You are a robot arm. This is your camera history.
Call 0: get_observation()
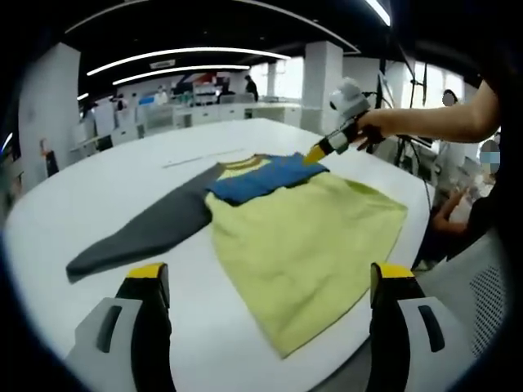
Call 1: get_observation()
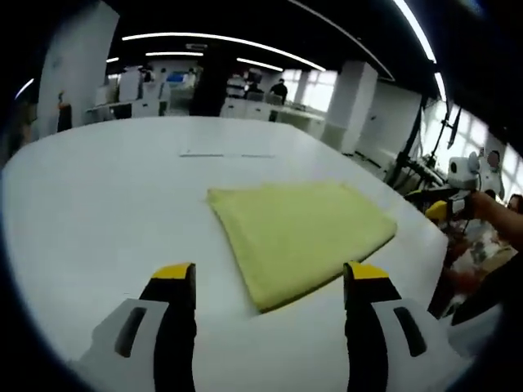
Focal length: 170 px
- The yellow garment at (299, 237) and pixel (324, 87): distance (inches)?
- About 237.0 in.
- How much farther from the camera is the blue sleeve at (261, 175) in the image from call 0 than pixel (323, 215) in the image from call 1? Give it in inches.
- 3.0 in.
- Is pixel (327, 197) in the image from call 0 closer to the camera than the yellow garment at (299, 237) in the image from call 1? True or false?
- False.
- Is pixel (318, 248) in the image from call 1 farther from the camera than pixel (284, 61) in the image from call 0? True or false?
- False.
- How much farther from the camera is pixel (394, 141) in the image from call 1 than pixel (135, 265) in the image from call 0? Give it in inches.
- 138.0 in.
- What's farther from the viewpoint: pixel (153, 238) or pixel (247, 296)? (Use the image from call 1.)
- Pixel (153, 238).
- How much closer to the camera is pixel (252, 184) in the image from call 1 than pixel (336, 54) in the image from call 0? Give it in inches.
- 114.4 in.
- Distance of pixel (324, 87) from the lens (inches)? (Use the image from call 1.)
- About 188.0 in.
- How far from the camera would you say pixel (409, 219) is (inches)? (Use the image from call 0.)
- About 11.2 in.
